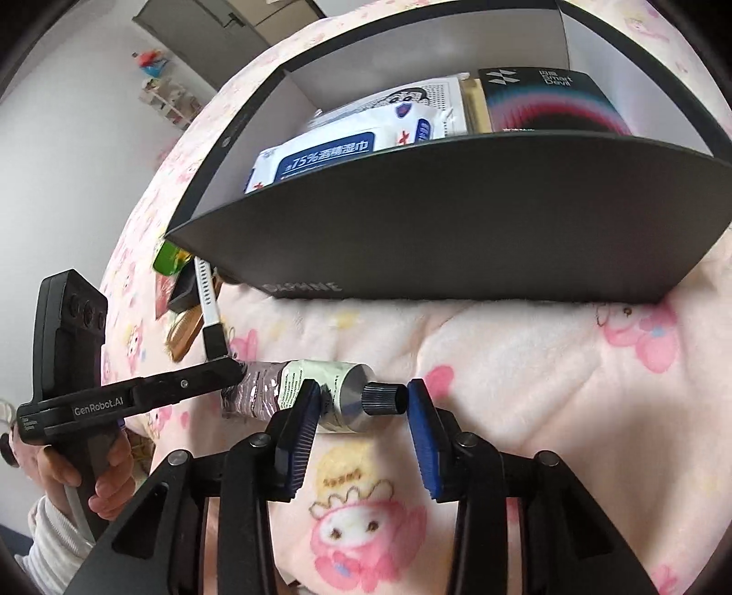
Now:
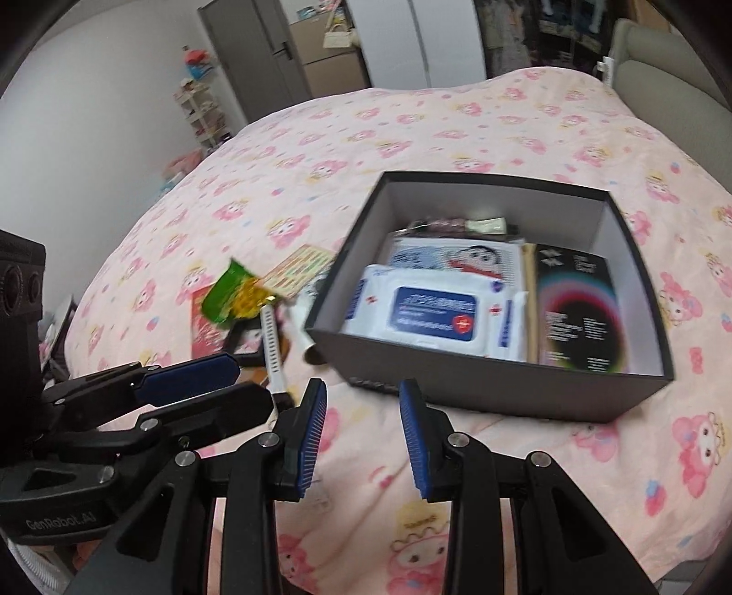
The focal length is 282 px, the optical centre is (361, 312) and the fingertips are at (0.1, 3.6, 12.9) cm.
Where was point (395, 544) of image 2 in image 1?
[315, 509]
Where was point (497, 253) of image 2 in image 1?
[425, 89]
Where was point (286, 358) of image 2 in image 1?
[220, 291]
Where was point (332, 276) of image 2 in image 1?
[207, 173]
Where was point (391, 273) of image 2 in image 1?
[280, 149]
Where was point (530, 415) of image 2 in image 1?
[518, 296]
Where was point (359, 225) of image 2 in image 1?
[244, 118]
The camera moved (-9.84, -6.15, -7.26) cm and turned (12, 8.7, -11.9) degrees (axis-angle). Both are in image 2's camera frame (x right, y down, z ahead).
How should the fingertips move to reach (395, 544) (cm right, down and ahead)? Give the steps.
Same point in image 1: (315, 509)
Lens distortion: too large to triangulate
Depth ~ 17.4 cm
Right of the camera ~ 2.8 cm
Down from the camera ~ 19.2 cm
From the fingertips = (right, down, depth) - fingertips = (2.8, 19.2, 17.4) - (0.1, 3.6, 12.9) = (2.7, 15.6, 4.5) cm
Between the fingers? no
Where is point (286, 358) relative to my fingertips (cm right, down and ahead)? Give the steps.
Same point in image 1: (220, 291)
Lens distortion: too large to triangulate
Depth ~ 32.3 cm
Right of the camera ~ -8.9 cm
Down from the camera ~ 5.4 cm
From the fingertips = (right, down, depth) - fingertips = (-8.9, 5.4, 32.3) - (0.1, 3.6, 12.9) = (-9.0, 1.8, 19.4) cm
Between the fingers? no
